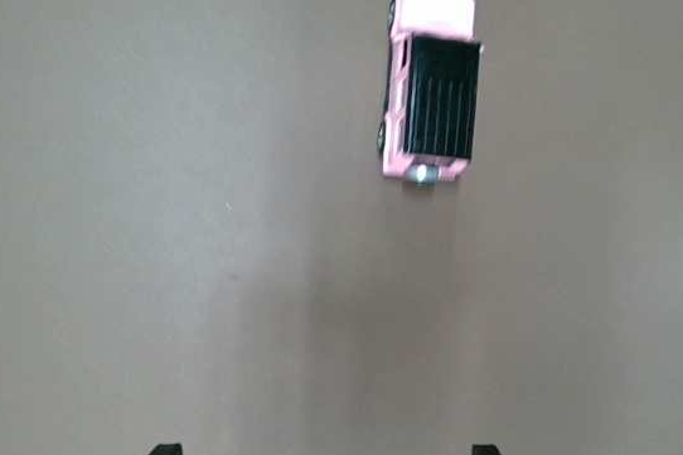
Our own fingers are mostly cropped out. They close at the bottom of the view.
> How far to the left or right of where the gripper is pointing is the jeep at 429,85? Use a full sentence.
The arm's lateral step to align the jaws with the jeep at 429,85 is 5.1 cm right.
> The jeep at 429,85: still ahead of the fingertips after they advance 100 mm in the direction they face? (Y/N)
Y
